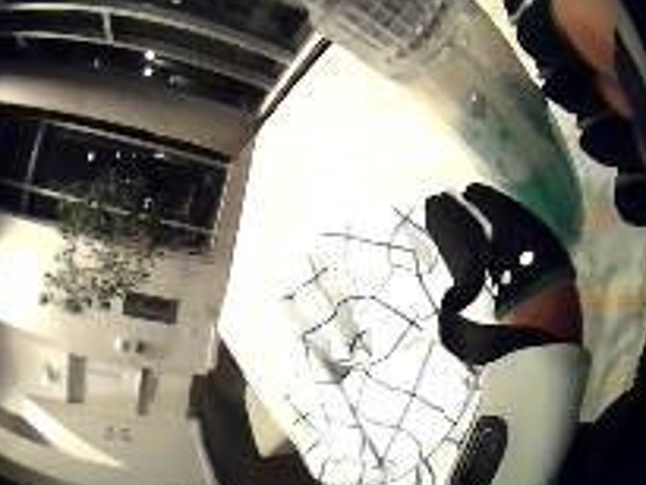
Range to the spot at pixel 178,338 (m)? Approximately 3.032 metres.
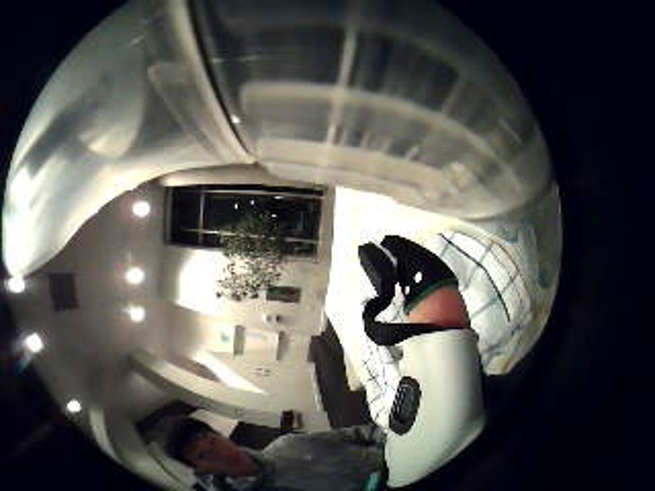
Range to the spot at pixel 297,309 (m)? Approximately 3.480 metres.
